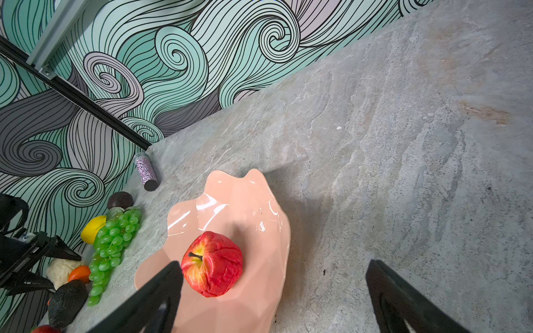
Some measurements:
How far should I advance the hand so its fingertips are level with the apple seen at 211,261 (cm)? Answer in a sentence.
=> The fingertips would come level with the apple seen at 211,261 after a forward move of 8.7 cm.
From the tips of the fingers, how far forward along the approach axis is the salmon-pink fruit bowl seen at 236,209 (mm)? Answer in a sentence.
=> Looking down the gripper's axis, the fingertips are behind the salmon-pink fruit bowl seen at 236,209 by 185 mm.
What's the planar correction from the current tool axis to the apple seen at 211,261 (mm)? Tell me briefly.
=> Go 71 mm to the left and 107 mm down.
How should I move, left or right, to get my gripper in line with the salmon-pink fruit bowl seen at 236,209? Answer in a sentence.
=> Relative to the gripper, the salmon-pink fruit bowl seen at 236,209 is on the left.
